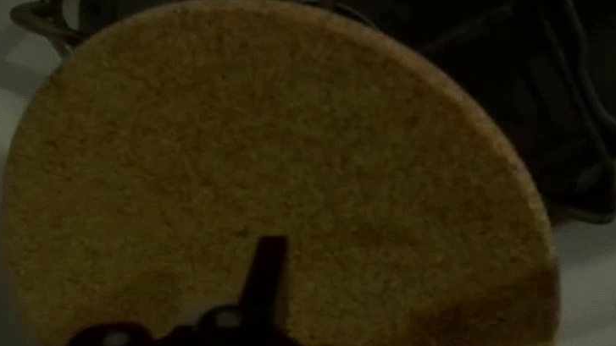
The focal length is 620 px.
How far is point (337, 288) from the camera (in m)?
0.191
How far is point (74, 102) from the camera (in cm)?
18.5
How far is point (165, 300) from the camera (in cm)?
21.1
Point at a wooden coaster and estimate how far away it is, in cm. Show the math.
Position in the image: (241, 120)
Edge pixels: (10, 154), (549, 228)
Apparent size = sqrt((549 - 10)^2 + (228 - 154)^2) = 544 px
Real size ≈ 16.6 cm
Distance = focal length * real size / apparent size = 620 * 16.6 / 544 = 18.9 cm
